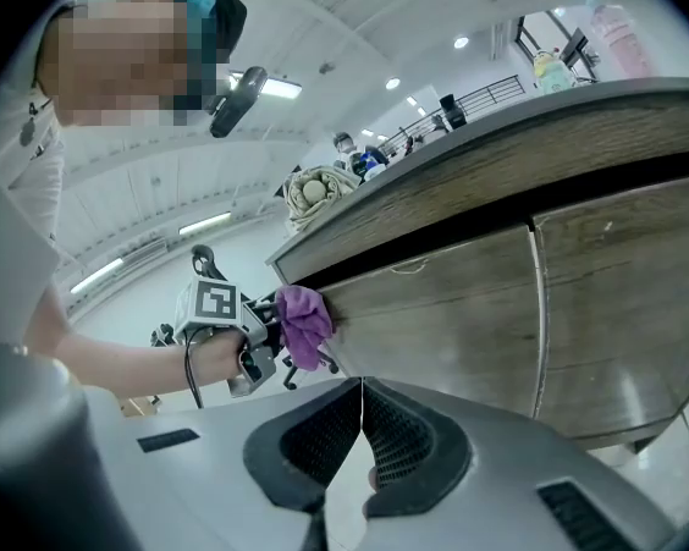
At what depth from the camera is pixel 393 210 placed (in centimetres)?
17.9

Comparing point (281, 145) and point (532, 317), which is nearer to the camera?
point (532, 317)

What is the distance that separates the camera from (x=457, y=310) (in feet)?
0.61

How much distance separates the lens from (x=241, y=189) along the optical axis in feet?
12.00

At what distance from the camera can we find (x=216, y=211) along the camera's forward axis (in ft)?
11.48

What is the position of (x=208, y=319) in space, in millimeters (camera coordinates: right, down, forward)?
(-161, 49, 189)

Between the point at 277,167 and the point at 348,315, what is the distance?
4.42 m

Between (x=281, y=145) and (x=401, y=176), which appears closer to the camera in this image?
(x=401, y=176)

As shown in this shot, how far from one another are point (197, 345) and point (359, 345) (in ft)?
0.83

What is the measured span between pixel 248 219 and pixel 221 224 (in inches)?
29.80

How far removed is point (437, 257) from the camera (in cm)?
17.7

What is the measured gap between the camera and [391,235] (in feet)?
0.63

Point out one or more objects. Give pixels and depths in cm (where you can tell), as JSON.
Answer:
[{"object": "bottles", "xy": [613, 31]}, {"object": "bench", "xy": [484, 172], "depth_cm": 11.7}]

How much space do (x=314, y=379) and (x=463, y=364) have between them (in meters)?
1.23

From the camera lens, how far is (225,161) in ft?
8.51

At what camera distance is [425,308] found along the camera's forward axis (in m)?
0.21

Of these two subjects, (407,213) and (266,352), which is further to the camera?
(266,352)

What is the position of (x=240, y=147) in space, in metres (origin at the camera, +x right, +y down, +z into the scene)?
(-1.698, -2.062, 2.480)
